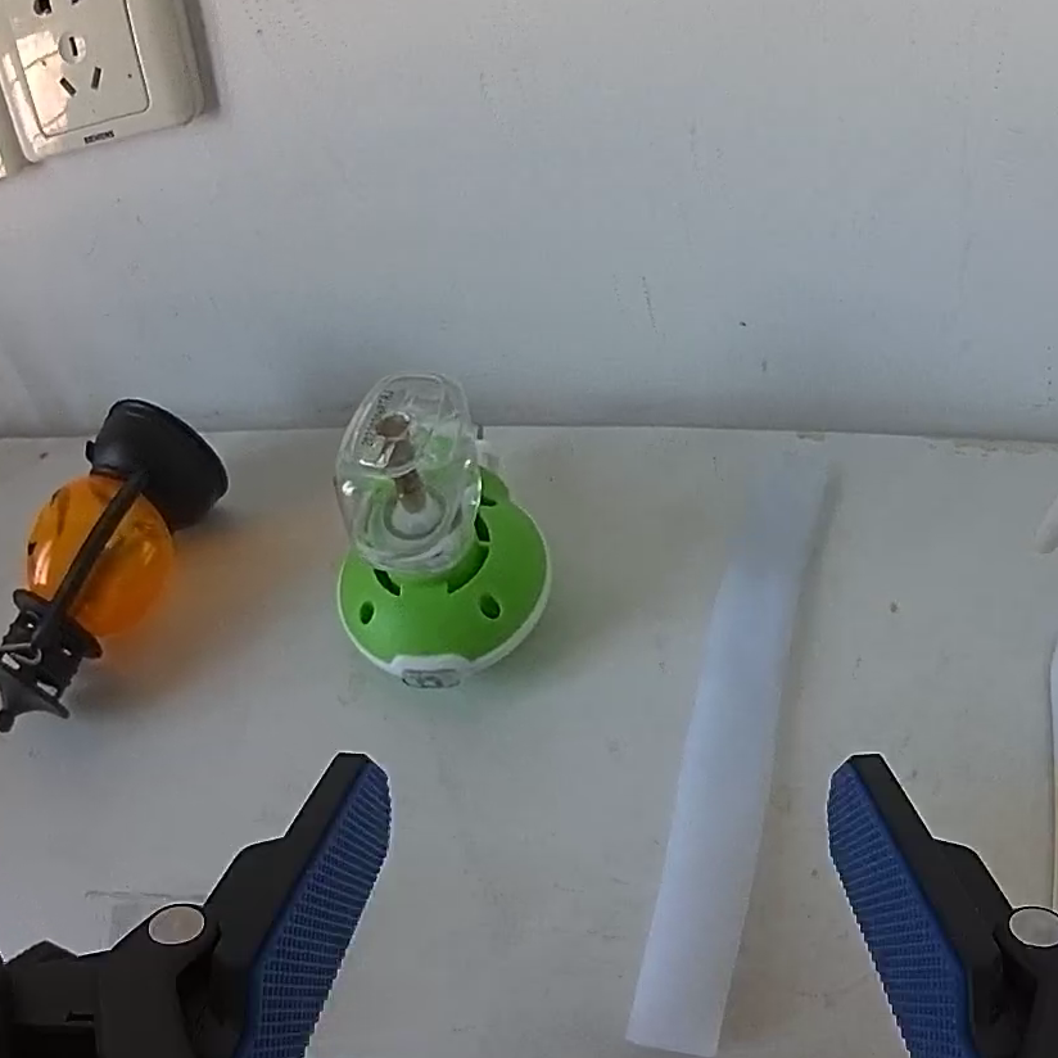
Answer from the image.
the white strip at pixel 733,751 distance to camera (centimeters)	21.2
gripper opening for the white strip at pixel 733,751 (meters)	0.026
